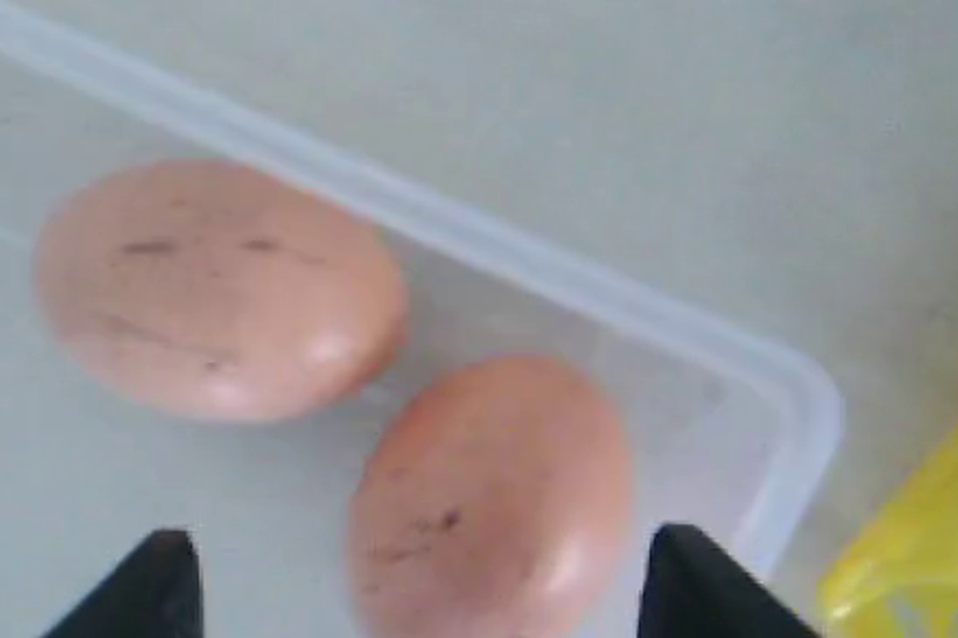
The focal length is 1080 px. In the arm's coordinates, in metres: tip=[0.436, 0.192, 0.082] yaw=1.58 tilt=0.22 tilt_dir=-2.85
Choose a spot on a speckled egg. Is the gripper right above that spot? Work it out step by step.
Speckled egg: at (491, 514)
Going straight down, the gripper lands at: (436, 493)
Gap right in the picture ≈ 0.008 m
Gap up in the picture ≈ -0.003 m
Picture right, in the arm's axes = (cos(yaw), sin(yaw)) = (cos(1.58), sin(1.58)) = (-0.009, 1.000)
Picture up, in the arm's axes = (-sin(yaw), cos(yaw)) = (-1.000, -0.009)
Move = gap right × picture right + gap up × picture up = 0.008 × (-0.009, 1.000) + (-0.003) × (-1.000, -0.009) = (0.003, 0.008) m
Goal = tip + move = (0.436, 0.192) + (0.003, 0.008) = (0.439, 0.200) m
Length of the move = √(0.003² + 0.008²) = 0.009 m
Lined up (within 0.02 m)? 0.009 < 0.02, so yes
